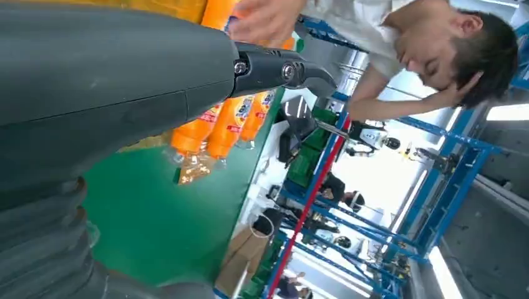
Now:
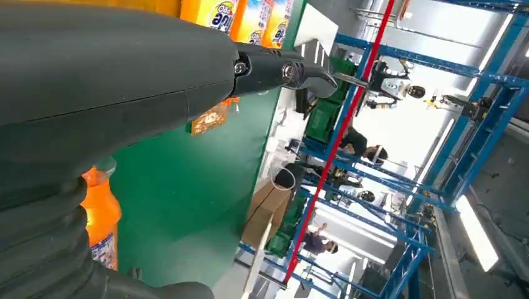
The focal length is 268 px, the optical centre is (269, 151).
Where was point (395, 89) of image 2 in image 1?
[372, 139]
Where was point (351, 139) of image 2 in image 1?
[330, 184]
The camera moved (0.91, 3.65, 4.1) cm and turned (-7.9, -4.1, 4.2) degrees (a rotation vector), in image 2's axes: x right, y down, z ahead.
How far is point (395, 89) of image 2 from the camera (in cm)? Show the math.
Match in image 1: (372, 139)
Lens distortion: small
Without the rotation = (372, 139) rotated by (7.9, 4.1, -4.2) degrees = (394, 92)
Shift in y = 92 - 89 = 3 px, too small to triangulate
Depth ≈ 358.1 cm
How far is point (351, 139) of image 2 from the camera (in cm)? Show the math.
Match in image 1: (330, 184)
Lens distortion: small
Without the rotation = (330, 184) rotated by (7.9, 4.1, -4.2) degrees = (351, 142)
Shift in y = 142 - 139 = 3 px, too small to triangulate
Depth ≈ 270.1 cm
